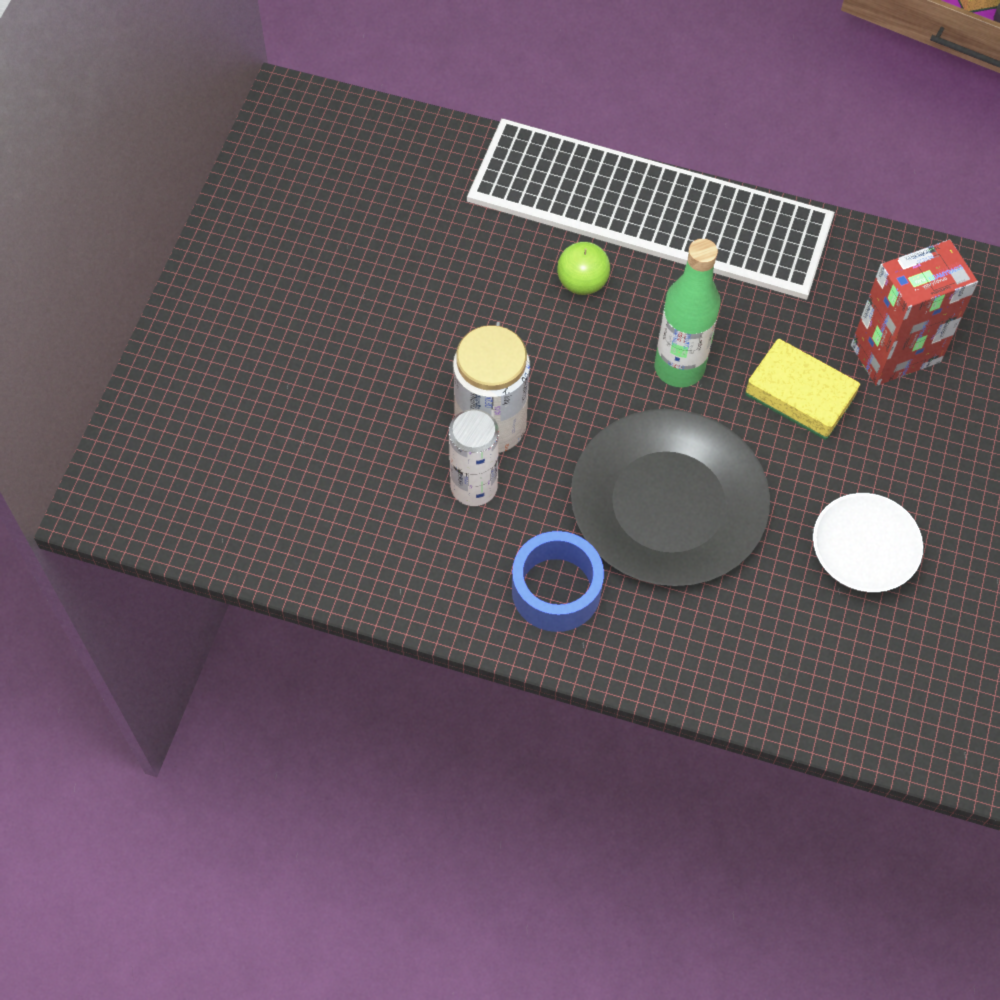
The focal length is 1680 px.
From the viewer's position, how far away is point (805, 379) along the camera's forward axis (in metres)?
1.94

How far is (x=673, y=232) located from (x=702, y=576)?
463mm

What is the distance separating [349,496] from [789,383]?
0.52 m

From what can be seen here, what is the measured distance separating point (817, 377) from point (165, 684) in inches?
44.17

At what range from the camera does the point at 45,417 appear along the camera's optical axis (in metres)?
1.81

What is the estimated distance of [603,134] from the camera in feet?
10.48

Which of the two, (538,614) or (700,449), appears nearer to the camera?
(538,614)

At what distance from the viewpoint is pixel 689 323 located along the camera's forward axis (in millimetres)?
1851

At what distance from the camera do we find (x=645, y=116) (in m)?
3.22

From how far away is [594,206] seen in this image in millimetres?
2068

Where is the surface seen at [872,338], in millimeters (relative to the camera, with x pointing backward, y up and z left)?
(-1938, 186, -429)

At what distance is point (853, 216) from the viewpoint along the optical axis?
6.846 ft

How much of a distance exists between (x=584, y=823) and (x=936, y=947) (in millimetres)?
552

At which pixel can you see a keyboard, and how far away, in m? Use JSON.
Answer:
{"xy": [651, 207], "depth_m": 2.068}

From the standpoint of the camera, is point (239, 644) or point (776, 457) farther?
point (239, 644)

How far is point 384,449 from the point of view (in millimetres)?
1929

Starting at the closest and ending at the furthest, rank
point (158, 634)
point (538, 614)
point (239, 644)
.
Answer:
1. point (538, 614)
2. point (158, 634)
3. point (239, 644)

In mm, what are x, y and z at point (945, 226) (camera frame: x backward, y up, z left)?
(-3107, 505, -822)
